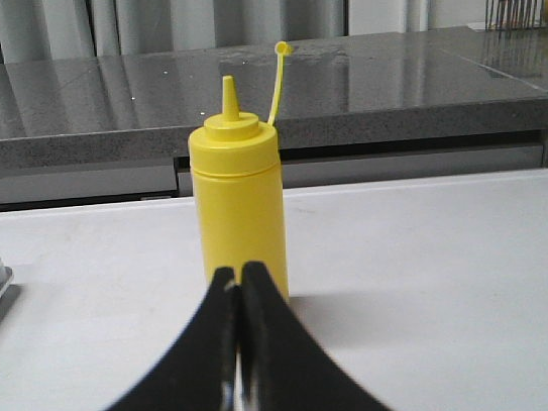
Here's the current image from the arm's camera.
jaw tips to the bottle seen at (234, 198) forward along the approach axis (cm): 19.5
